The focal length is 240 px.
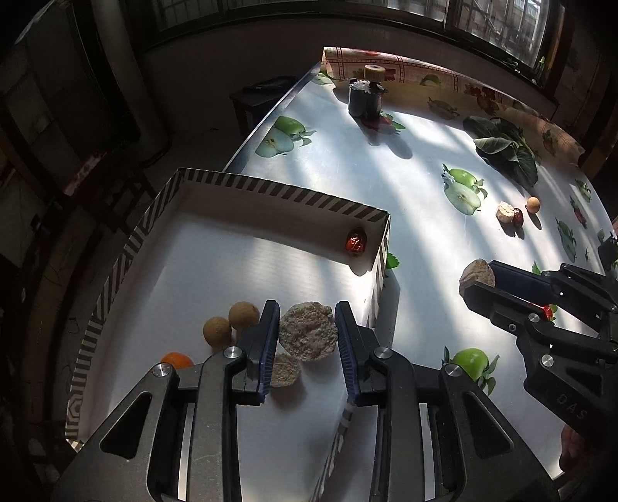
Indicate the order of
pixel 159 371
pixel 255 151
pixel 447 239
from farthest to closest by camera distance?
pixel 255 151 > pixel 447 239 > pixel 159 371

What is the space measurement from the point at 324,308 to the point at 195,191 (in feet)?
0.693

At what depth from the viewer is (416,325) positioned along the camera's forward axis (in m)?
0.192

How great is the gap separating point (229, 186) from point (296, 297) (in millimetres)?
130

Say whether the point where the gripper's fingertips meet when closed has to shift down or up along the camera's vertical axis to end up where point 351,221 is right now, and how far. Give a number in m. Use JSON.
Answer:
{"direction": "up", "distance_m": 0.064}

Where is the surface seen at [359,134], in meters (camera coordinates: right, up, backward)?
(0.080, 0.179, -0.322)

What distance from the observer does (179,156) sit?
4.825 ft

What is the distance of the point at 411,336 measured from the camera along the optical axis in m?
0.187

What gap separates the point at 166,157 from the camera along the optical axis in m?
1.483

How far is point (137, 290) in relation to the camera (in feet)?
0.627

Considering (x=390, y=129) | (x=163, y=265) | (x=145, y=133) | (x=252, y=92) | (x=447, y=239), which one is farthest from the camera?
(x=145, y=133)

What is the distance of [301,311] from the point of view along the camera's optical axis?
0.111m

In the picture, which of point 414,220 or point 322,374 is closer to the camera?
point 322,374

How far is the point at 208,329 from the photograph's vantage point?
0.163 metres

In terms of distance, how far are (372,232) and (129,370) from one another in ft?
0.878

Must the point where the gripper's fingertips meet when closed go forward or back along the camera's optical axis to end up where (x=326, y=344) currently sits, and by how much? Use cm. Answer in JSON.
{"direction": "back", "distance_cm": 2.3}

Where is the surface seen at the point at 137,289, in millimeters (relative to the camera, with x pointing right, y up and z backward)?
(-167, -37, -191)

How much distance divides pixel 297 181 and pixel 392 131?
0.194m

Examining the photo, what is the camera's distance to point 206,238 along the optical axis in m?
0.223

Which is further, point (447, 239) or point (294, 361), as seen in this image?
point (447, 239)

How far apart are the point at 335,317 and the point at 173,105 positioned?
6.503 ft

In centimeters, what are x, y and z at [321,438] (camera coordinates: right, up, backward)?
(1.2, -14.3, -14.3)

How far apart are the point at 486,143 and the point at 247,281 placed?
16.92 inches

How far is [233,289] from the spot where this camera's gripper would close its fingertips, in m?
0.094

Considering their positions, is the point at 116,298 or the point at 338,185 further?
the point at 338,185

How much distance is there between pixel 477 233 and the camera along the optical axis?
0.237 meters

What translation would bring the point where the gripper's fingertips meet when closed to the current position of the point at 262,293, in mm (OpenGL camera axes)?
(-37, 0, -70)
